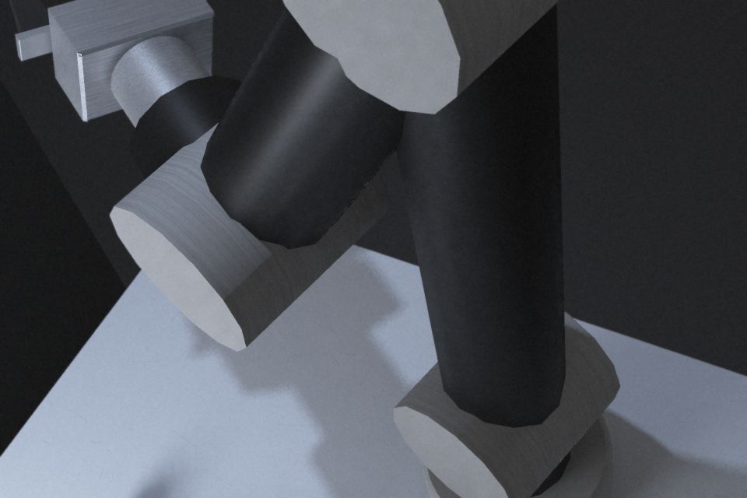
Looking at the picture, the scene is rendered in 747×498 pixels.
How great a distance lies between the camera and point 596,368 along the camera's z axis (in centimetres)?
75.6

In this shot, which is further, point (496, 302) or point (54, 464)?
point (54, 464)

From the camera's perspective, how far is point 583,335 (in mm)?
755

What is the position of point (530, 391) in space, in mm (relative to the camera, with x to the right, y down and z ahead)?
(92, 83, 698)

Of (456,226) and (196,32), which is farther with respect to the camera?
(196,32)

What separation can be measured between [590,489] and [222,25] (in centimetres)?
189.0

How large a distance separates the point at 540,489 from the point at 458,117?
1.260 feet

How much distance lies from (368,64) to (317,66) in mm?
34

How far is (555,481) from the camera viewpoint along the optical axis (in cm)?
81.1

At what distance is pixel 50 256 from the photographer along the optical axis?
1.27 metres

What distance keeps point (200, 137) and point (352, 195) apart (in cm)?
10.3

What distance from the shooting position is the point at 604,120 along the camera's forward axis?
2.16 meters

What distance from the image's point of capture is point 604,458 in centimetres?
81.7

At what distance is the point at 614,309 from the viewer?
1913mm

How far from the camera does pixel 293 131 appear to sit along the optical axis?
20.73 inches

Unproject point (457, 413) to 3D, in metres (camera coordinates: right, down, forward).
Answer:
(0.052, 0.101, 0.729)

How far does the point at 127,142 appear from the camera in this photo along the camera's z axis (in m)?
2.36

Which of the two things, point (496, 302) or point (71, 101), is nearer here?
point (496, 302)

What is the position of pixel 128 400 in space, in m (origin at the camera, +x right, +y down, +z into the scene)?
(-0.198, 0.123, 0.962)

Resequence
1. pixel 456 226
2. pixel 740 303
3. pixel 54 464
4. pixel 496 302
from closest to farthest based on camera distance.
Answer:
pixel 456 226, pixel 496 302, pixel 54 464, pixel 740 303

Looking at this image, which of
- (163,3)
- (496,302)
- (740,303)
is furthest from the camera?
(740,303)

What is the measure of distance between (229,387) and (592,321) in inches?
41.81

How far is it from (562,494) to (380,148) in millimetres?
367
